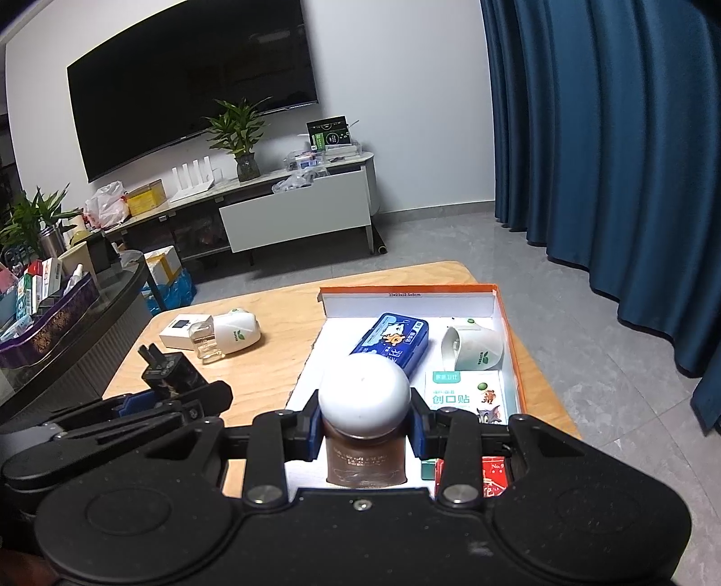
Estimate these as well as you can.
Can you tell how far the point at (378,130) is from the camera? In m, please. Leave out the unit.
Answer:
1.509
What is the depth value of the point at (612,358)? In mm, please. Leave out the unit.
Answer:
783
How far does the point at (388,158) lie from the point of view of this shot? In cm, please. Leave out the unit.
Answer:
160.3
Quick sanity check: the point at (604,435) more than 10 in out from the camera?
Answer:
yes
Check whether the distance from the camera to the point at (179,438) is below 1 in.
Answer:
no
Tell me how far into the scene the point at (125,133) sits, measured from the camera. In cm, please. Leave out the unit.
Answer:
125.8
